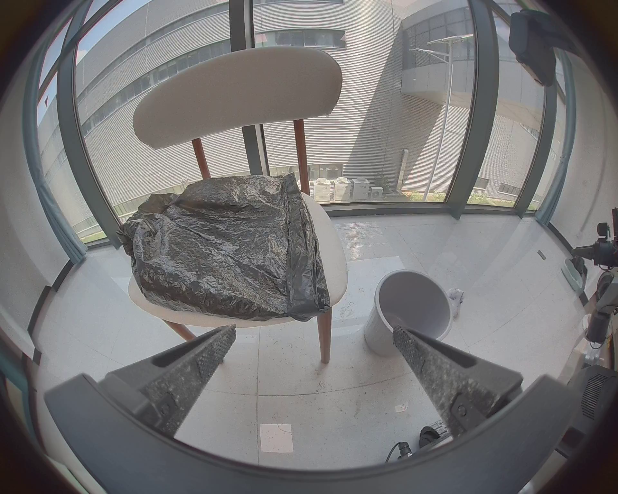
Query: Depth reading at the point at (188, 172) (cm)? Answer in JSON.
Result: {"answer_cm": 84.5}
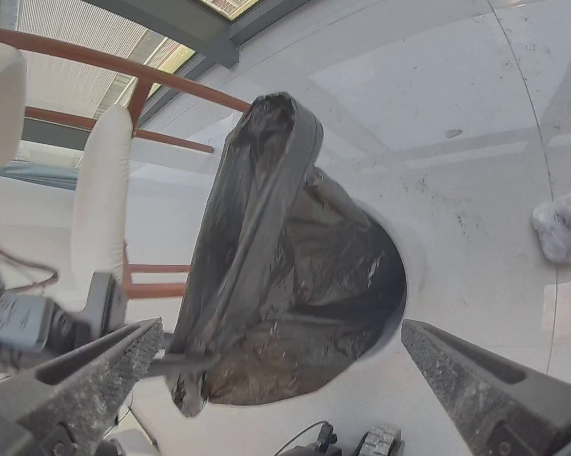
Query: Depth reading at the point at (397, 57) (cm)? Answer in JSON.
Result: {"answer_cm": 44.9}
